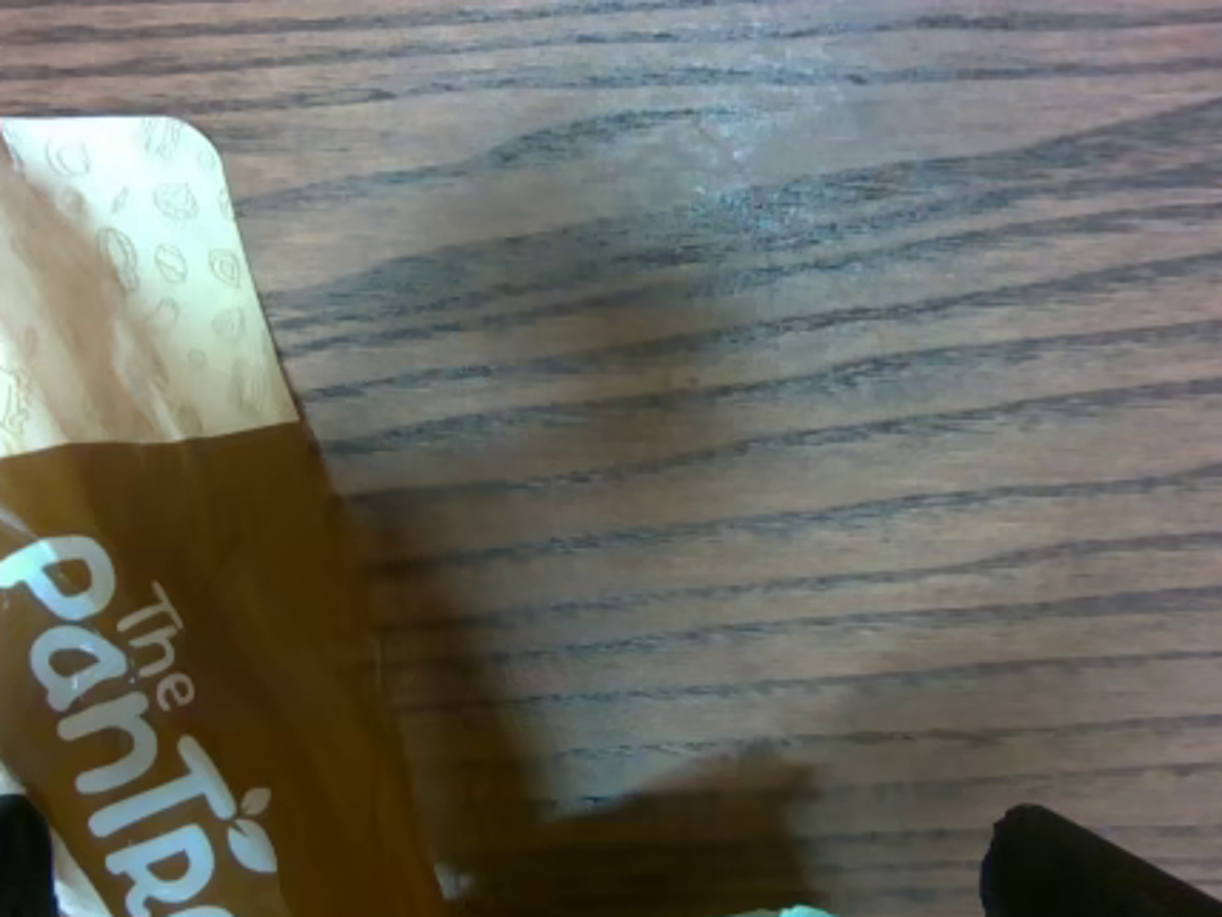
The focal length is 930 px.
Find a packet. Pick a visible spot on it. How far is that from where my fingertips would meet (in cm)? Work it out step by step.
Where the fingertips would meet: pixel (540, 850), depth ≈ 9.5 cm
Packet: pixel (1, 589), depth ≈ 9.0 cm
Ahead = object depth - fingertip depth = 9.0 - 9.5 = -0.5 cm
Right of the fingertips ≈ -5.3 cm
Down from the fingertips ≈ -2.7 cm
Total distance = √(ahead² + right² + down²) = √((-0.5)² + (-5.3)² + (-2.7)²) = 6.0 cm
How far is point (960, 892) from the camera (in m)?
0.144
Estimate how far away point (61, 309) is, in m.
0.103
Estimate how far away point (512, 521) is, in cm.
13.7
